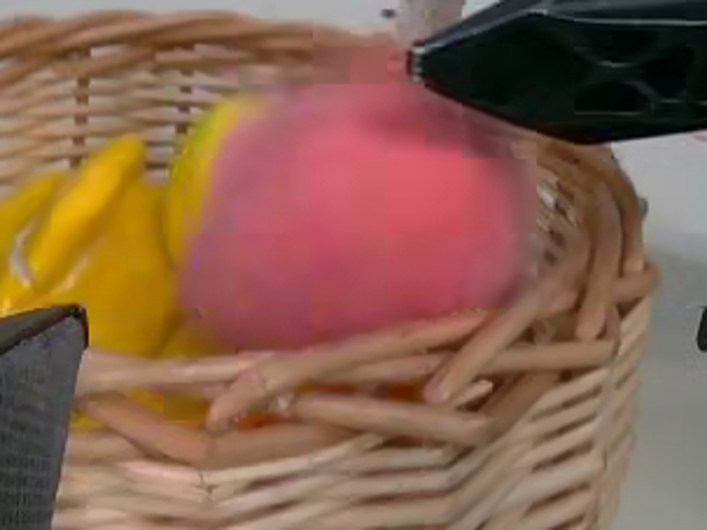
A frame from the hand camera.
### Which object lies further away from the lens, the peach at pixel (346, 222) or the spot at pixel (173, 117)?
Looks like the spot at pixel (173, 117).

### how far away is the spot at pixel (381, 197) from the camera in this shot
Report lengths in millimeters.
The depth is 159 millimeters.

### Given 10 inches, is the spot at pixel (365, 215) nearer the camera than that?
yes

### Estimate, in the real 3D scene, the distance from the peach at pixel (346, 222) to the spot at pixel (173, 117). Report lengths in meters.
I'd say 0.158 meters.

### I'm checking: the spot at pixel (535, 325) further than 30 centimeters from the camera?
no

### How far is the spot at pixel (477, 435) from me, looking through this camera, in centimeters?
That's 13.7 centimeters.

